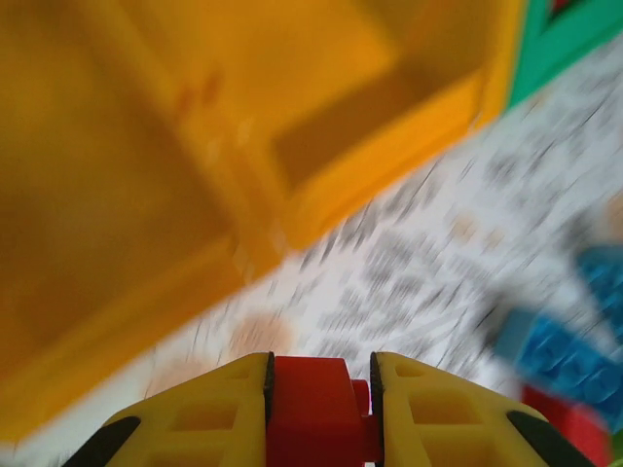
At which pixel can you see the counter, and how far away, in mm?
[428, 254], 196 mm

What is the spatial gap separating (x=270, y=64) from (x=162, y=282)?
4.68 inches

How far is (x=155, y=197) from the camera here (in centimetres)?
17.4

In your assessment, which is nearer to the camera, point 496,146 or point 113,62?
point 113,62

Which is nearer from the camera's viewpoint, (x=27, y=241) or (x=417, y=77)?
(x=27, y=241)

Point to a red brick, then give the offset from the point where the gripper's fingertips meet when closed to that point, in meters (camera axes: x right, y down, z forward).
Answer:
(305, 421), offset (-0.004, 0.004, -0.017)

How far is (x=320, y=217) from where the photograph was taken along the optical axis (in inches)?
6.00

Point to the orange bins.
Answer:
(195, 147)

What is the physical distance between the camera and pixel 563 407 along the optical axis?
175 millimetres

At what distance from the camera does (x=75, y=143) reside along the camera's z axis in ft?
0.562

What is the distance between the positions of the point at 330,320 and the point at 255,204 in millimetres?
78

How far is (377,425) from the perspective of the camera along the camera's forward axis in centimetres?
7.6

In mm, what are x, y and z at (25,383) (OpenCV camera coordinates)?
(-97, 50, 125)

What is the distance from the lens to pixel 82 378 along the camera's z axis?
136 millimetres

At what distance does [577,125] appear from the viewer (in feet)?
0.709

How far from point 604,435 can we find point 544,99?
173mm

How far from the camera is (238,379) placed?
0.078 m

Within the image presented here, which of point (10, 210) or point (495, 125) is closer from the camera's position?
point (10, 210)

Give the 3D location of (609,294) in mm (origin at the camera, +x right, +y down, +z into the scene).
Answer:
(159, 32, 202)

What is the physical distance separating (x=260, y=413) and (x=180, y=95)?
159 mm
